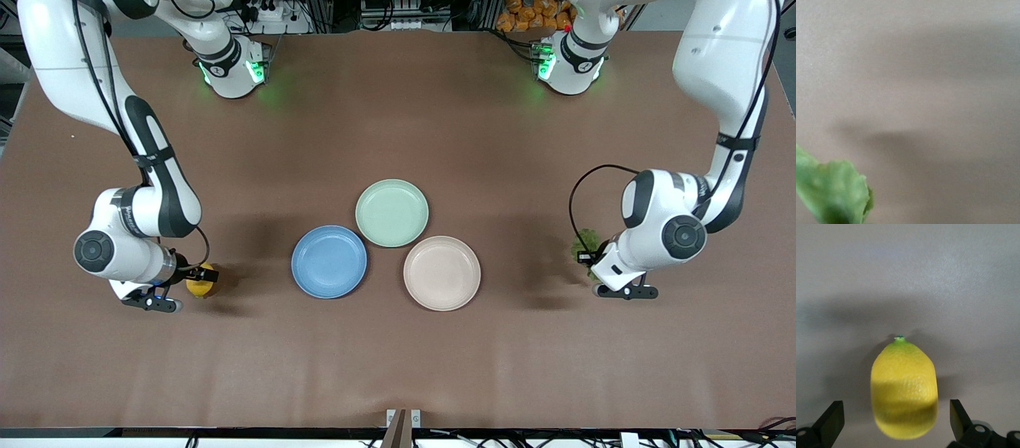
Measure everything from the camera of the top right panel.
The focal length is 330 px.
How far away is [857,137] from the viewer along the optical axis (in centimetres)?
22.8

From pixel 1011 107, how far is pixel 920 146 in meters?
0.067

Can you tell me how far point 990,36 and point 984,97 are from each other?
3.9cm

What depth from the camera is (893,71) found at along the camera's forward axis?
0.222 meters

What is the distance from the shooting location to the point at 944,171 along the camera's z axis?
0.779ft

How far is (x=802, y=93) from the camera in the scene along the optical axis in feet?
0.721

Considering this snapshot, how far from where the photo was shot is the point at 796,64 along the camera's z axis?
0.216 meters

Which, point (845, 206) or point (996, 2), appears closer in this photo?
point (845, 206)

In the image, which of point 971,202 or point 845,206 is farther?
point 971,202

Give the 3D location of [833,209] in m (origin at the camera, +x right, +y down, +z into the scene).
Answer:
(-0.035, 0.045, 0.147)

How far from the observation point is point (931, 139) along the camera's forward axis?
23.2 cm

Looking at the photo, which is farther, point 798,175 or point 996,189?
point 996,189

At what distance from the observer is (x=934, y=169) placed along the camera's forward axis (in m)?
0.237

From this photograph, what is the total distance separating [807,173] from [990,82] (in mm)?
137

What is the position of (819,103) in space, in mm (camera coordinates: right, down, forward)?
(-61, -6, 222)

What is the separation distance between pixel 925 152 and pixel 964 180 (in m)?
0.037

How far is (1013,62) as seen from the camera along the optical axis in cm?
22.7

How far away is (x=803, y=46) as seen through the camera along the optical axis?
8.44 inches

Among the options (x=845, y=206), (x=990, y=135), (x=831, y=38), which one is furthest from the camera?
(x=990, y=135)

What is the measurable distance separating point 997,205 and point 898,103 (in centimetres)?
10.7

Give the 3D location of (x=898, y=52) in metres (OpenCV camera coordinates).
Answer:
(-0.007, -0.039, 0.220)

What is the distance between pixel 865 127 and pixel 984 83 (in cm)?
8.6

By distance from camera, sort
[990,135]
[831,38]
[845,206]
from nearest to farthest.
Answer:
[845,206]
[831,38]
[990,135]
